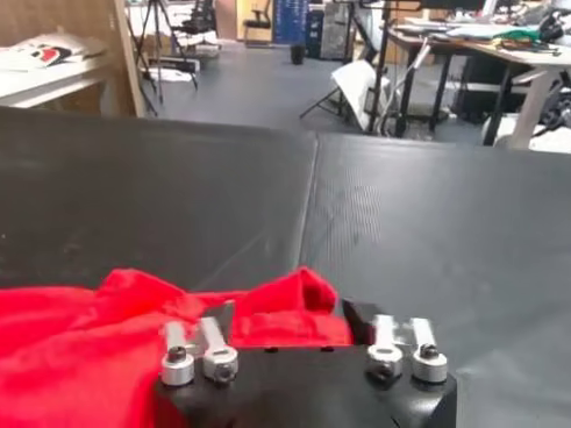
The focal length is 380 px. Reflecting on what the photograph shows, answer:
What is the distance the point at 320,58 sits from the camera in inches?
239.08

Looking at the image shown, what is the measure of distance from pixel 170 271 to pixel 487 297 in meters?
0.22

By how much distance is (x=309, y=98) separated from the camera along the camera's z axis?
3.98 meters

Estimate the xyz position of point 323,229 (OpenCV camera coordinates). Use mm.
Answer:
(32, 13, 322)

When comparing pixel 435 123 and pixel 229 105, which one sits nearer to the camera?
pixel 435 123

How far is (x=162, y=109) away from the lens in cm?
349.5

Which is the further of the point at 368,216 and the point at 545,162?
the point at 545,162

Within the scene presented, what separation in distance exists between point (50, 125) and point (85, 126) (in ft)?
0.16

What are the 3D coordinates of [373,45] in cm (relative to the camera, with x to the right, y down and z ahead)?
(80.4, -153.4, 354.0)

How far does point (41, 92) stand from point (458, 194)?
0.88 meters

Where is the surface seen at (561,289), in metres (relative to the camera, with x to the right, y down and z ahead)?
(0.192, 0.052, 0.270)

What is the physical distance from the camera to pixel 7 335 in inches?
7.66

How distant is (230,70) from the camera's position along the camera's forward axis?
5.06m

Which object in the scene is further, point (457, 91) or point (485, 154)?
point (457, 91)

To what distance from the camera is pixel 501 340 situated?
0.749 ft

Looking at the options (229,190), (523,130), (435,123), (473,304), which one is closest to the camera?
(473,304)

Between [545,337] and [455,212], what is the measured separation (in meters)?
0.14

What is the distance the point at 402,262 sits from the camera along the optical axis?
289mm

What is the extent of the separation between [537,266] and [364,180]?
0.563ft

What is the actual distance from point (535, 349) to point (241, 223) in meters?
0.22

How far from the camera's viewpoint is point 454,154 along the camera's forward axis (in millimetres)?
475

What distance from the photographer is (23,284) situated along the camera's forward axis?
248mm

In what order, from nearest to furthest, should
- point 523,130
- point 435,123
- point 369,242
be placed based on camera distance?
point 369,242
point 523,130
point 435,123
